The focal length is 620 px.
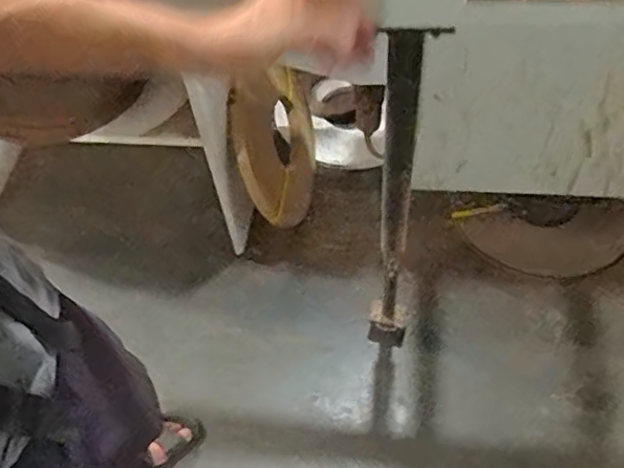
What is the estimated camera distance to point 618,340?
1369 mm

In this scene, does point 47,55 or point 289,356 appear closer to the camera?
point 47,55

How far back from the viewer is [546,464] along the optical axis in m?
1.218

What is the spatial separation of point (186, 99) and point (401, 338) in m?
0.657

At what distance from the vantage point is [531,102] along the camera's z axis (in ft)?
4.347

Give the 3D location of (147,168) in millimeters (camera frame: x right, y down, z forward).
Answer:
(-419, -167, 1561)

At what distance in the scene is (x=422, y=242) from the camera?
4.775 ft

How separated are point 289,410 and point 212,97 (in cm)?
65.1

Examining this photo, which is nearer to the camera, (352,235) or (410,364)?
(410,364)

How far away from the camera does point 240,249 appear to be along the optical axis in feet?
5.017

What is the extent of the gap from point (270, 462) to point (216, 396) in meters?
0.183

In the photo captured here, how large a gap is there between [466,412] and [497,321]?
230 millimetres

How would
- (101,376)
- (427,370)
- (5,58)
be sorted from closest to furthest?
(5,58) < (101,376) < (427,370)

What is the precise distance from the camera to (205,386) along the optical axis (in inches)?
52.30

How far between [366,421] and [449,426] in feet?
0.537

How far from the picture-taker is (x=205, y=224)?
5.083ft

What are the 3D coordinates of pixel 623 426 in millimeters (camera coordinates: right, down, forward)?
(609, 377, 1263)

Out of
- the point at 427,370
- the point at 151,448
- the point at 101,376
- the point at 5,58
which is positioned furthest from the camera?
the point at 427,370

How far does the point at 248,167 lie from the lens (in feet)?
4.310

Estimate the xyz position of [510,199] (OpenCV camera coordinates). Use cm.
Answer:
(45.3, -7.8, 146.2)

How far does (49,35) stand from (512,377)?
1.154m

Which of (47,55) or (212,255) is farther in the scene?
(212,255)

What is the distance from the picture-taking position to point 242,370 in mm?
1361
